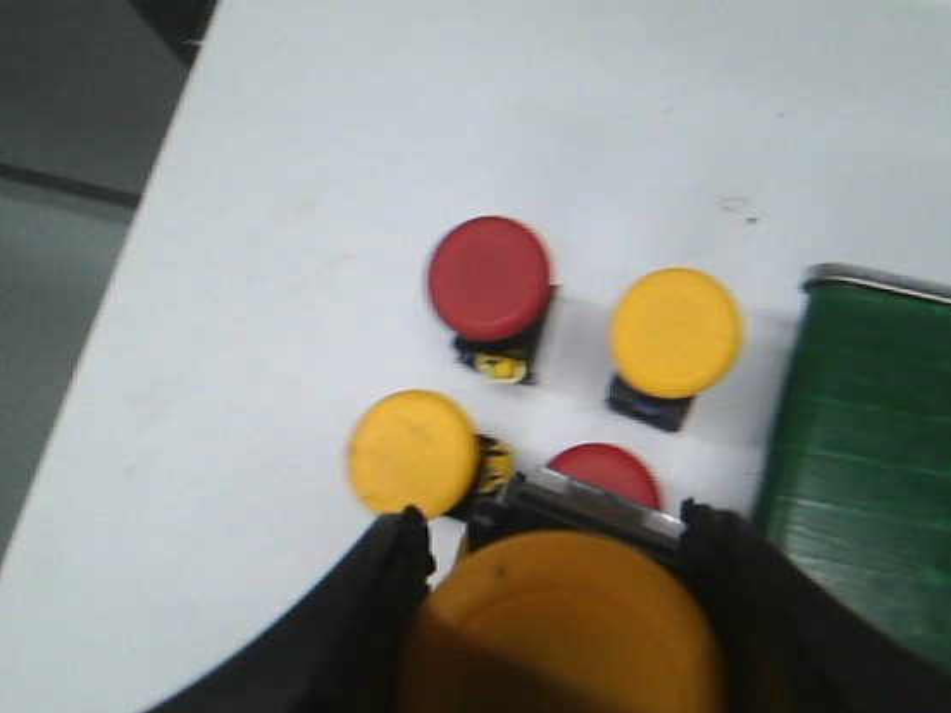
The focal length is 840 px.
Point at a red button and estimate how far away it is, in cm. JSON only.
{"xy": [490, 267], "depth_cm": 25.0}
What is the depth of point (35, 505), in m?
0.33
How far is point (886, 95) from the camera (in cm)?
33.1
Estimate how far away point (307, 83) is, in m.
0.35
